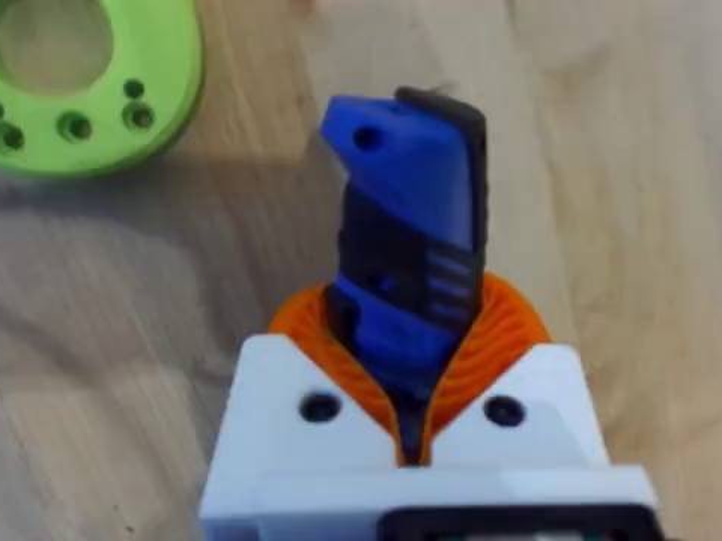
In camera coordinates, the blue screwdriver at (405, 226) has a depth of 6.4 inches.
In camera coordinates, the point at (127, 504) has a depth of 9.2 inches.
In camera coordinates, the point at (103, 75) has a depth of 7.0 inches.
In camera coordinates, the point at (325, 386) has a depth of 5.8 inches.
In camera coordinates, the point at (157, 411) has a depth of 8.9 inches.
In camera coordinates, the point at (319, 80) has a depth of 8.5 inches.
